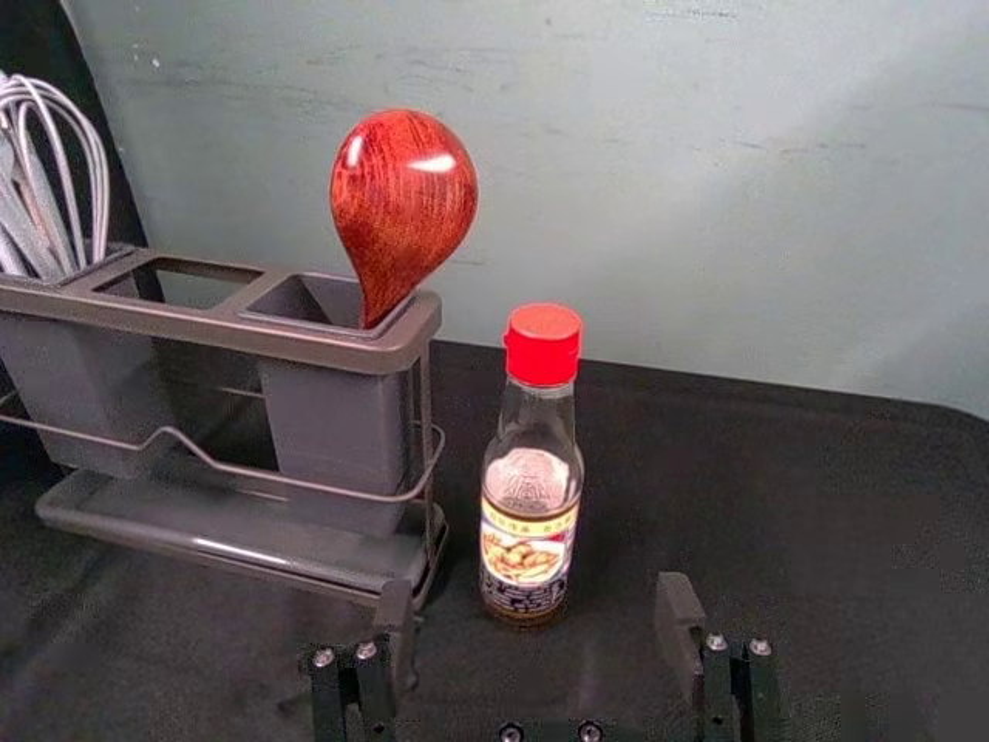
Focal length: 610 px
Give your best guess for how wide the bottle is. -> 1.7 inches
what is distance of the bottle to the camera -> 10.5 inches
